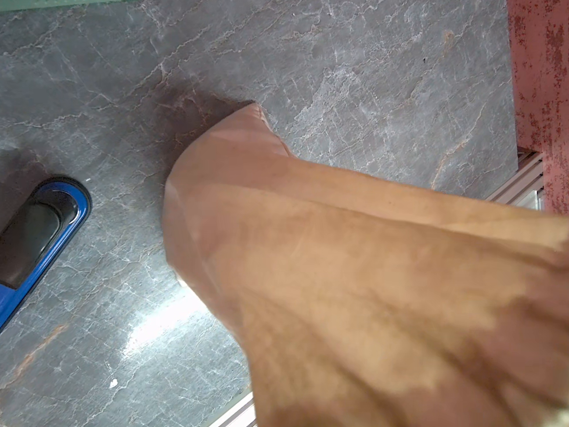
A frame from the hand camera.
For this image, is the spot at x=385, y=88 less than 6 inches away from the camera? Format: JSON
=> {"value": false}
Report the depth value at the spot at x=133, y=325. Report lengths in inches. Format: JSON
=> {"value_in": 12.0}
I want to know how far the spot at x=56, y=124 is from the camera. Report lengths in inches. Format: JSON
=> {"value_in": 10.0}
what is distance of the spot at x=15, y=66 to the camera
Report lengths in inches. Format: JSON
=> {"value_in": 9.4}
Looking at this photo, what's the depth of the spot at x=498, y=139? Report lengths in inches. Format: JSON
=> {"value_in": 19.9}
